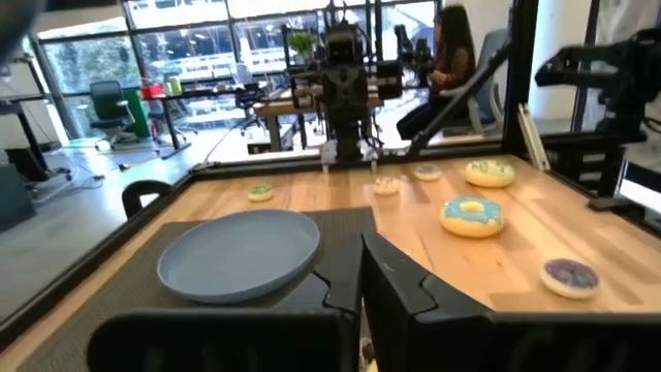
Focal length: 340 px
the small purple donut seen at (574, 274)/the white donut seen at (490, 174) farther from lens: the white donut
